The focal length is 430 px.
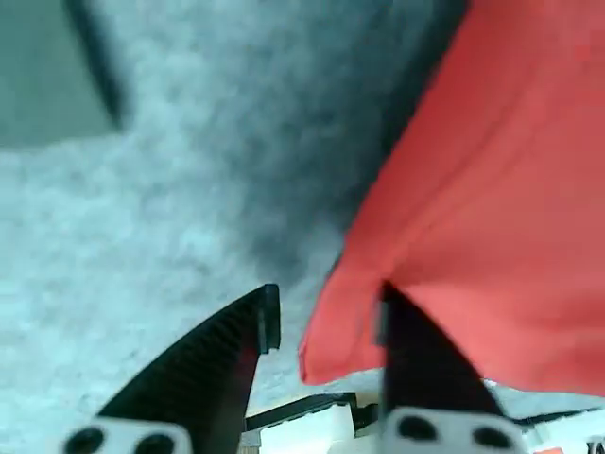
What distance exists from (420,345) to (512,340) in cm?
9.7

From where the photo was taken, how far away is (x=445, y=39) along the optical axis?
71mm

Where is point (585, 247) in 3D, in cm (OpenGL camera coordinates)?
(8.3, -0.7, -12.3)

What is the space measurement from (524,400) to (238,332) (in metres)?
0.251

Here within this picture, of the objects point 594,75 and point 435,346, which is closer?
point 594,75

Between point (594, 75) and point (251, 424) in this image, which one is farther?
point (251, 424)

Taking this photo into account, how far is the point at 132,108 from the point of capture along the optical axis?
72 mm

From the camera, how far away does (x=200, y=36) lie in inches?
2.53

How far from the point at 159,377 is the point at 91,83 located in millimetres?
59

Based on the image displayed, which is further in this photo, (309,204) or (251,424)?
(251,424)

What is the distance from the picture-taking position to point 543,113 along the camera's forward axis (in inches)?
3.27

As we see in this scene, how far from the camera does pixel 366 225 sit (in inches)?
4.10

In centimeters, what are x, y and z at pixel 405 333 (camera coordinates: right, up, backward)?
(2.7, -2.6, -10.3)

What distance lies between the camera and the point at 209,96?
0.236 feet

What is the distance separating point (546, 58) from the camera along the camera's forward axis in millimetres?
73

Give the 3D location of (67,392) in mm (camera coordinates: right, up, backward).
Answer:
(-85, -64, -164)

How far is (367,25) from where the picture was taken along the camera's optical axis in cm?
6.7

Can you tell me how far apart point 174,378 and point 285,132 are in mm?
56

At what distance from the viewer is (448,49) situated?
0.072 metres

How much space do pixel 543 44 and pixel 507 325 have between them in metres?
0.119

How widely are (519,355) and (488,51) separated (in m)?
0.153

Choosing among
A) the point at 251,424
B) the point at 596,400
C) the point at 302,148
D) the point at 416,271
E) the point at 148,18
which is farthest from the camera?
the point at 596,400

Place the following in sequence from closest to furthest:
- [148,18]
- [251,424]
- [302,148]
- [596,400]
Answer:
[148,18] < [302,148] < [251,424] < [596,400]
